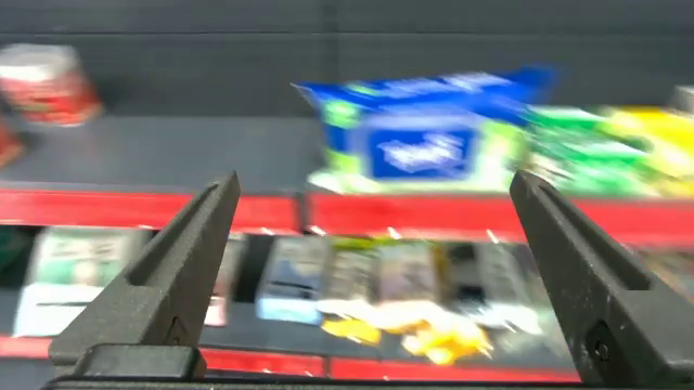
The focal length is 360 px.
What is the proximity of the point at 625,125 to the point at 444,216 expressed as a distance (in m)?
0.198

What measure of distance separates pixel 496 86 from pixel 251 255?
63.5 cm

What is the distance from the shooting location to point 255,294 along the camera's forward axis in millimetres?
722

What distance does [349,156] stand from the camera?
305 mm

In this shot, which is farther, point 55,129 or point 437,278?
point 437,278

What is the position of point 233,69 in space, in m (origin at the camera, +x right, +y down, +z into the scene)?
(-0.176, -0.196, 0.568)

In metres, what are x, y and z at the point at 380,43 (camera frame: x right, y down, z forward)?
(0.053, -0.224, 0.537)

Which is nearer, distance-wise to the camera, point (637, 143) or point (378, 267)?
point (637, 143)

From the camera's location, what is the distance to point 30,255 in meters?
0.828

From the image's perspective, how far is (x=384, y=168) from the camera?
31.0cm

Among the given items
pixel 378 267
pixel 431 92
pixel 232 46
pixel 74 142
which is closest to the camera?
pixel 431 92

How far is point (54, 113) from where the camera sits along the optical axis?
443 mm

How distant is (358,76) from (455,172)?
0.320m

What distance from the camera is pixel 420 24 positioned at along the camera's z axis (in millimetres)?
515

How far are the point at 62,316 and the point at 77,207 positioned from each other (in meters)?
0.455

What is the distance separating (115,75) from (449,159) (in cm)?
56.0

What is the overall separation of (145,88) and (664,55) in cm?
76.4

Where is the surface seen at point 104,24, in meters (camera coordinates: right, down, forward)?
(-0.371, -0.262, 0.556)

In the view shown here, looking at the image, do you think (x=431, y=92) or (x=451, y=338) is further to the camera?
(x=451, y=338)

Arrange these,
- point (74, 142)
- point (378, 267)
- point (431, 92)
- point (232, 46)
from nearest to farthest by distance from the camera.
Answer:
point (431, 92), point (74, 142), point (232, 46), point (378, 267)

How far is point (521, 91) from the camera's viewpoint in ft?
0.894

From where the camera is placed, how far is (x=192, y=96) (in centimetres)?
51.3

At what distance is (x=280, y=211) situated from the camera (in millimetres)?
352
